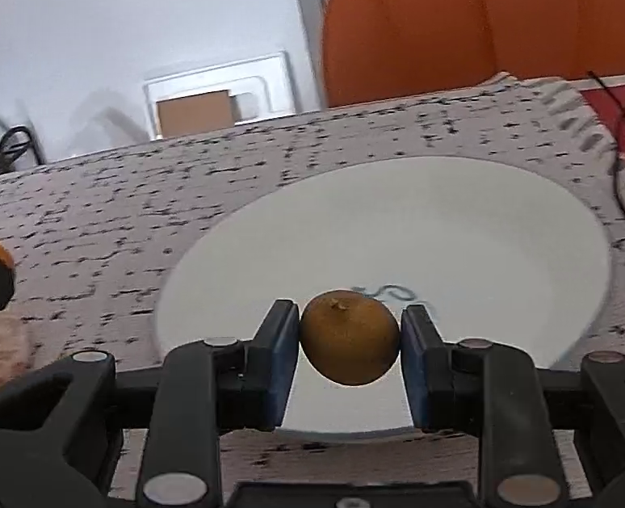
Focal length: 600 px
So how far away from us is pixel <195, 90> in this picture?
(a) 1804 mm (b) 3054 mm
a
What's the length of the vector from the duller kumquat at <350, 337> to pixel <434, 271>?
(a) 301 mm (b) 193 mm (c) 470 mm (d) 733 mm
b
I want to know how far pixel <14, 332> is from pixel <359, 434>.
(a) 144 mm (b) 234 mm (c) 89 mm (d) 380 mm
b
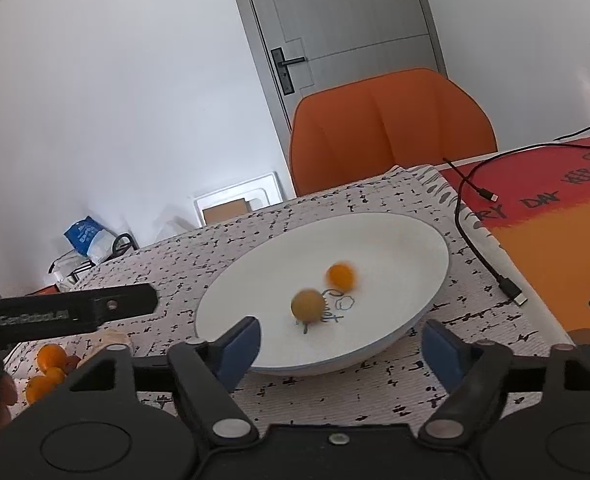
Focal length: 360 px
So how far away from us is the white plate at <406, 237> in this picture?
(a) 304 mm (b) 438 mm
a
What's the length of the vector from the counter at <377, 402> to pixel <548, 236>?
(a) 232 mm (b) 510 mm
a
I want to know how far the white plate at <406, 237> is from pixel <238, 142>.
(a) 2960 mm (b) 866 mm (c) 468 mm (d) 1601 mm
d
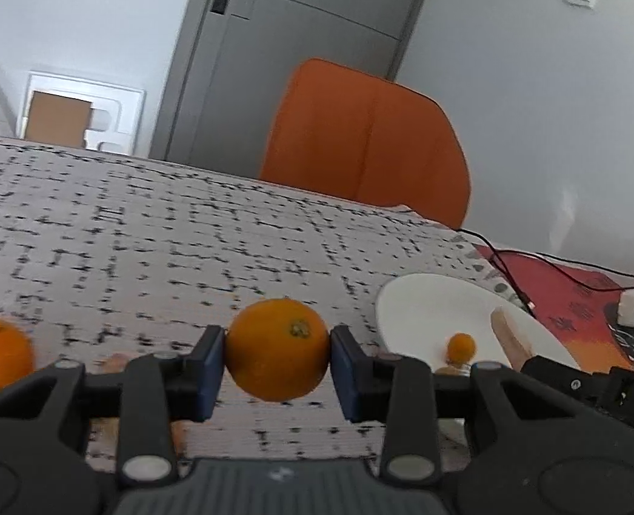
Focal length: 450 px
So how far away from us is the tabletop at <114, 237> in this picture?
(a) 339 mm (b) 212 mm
a
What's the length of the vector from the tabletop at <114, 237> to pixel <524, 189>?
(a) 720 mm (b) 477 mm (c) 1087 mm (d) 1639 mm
c
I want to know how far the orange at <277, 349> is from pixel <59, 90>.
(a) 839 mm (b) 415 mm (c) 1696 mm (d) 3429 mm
c
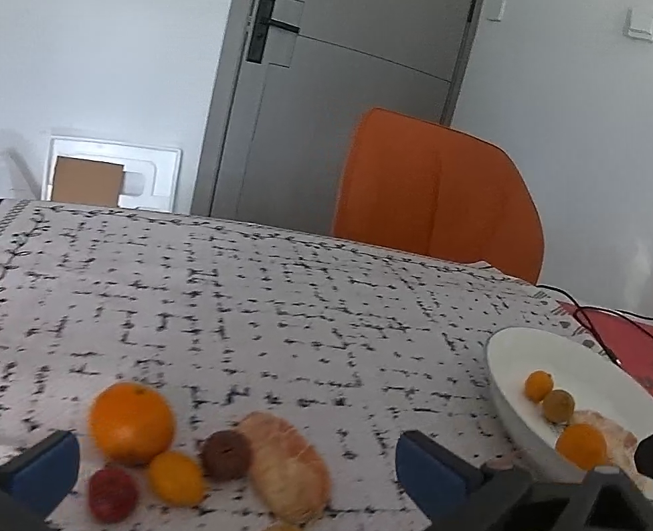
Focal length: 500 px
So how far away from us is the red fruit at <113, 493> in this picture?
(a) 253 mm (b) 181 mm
b
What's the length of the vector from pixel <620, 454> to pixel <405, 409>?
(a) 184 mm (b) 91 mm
a
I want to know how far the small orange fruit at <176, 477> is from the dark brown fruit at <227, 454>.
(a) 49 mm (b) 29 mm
b
